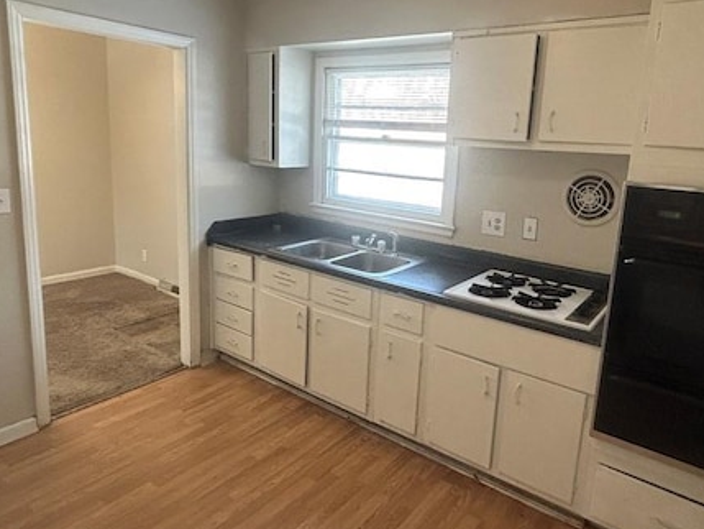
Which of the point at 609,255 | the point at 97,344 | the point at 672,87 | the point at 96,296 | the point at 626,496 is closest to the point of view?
the point at 672,87

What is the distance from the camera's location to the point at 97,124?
16.8 ft

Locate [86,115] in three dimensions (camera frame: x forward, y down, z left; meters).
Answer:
(5.03, -1.53, 2.69)

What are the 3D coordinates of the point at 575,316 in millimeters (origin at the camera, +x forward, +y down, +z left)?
(2013, 215, -955)

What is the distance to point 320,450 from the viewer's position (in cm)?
265

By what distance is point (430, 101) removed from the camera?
9.45 ft

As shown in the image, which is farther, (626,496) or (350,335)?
(350,335)

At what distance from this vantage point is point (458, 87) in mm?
2360

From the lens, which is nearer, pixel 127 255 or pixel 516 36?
pixel 516 36

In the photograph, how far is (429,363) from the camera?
95.4 inches

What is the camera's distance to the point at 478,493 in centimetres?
234

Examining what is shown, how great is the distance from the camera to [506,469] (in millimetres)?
2251

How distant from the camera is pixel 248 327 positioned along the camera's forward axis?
3.31 m

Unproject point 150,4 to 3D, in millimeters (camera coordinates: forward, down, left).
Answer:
(2773, -1514, 1161)

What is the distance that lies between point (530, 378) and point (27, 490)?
230 cm

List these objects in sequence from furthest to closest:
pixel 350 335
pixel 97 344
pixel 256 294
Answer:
pixel 97 344 > pixel 256 294 > pixel 350 335

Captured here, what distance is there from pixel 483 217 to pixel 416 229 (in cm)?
46

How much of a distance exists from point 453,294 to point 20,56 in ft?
7.80

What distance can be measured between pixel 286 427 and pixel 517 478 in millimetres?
1282

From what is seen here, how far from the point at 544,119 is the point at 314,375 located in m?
1.92

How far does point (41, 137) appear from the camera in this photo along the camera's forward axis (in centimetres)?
480

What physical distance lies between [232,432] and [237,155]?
1.82 m

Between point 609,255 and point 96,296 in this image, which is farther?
point 96,296
